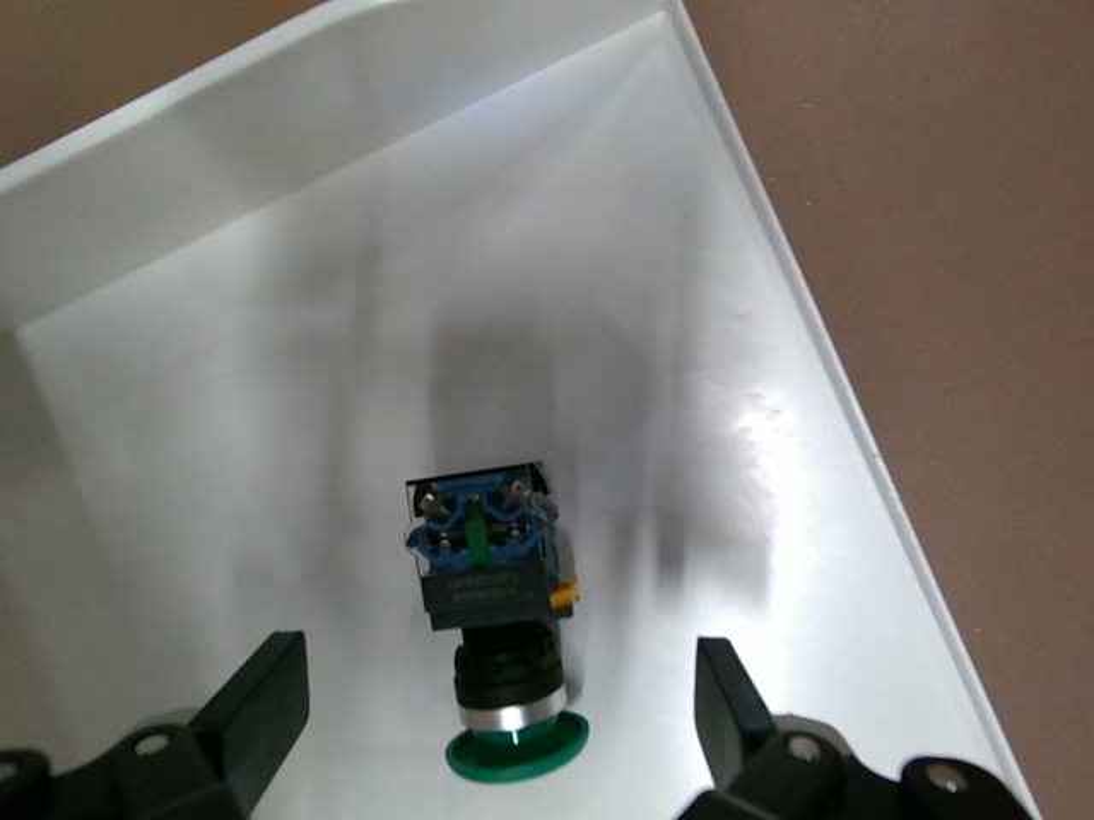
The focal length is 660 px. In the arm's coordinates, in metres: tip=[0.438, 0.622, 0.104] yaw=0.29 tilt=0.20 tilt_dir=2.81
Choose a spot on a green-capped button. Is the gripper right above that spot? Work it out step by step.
Green-capped button: at (488, 573)
Where the gripper would land: (510, 648)
Offset right in the image ≈ -0.005 m
Offset up in the image ≈ 0.019 m
Image right, in the arm's axes = (cos(yaw), sin(yaw)) = (cos(0.29), sin(0.29)) = (0.958, 0.286)
Image up, in the arm's axes = (-sin(yaw), cos(yaw)) = (-0.286, 0.958)
Move = offset right × image right + offset up × image up = -0.005 × (0.958, 0.286) + 0.019 × (-0.286, 0.958) = (-0.010, 0.017) m
New position = tip + move = (0.438, 0.622) + (-0.010, 0.017) = (0.428, 0.639) m
Length of the move = √((-0.010)² + 0.017²) = 0.01972 m
Lined up (within 0.02 m)? 0.01972 < 0.02, so yes
